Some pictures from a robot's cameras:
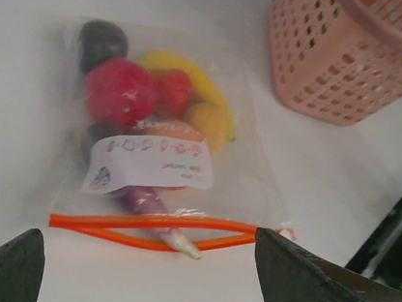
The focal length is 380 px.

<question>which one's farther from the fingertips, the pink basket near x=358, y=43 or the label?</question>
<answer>The pink basket.</answer>
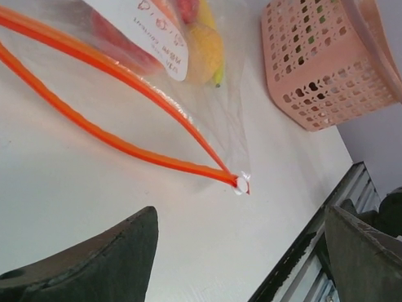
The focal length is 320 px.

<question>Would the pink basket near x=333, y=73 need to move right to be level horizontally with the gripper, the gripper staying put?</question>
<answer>No.</answer>
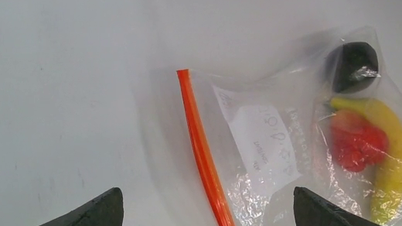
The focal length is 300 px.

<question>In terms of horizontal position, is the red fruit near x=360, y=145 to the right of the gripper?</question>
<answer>Yes.</answer>
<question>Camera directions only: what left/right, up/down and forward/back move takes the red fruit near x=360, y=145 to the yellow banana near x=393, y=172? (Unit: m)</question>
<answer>0.041m to the right / 0.030m down / 0.007m forward.</answer>
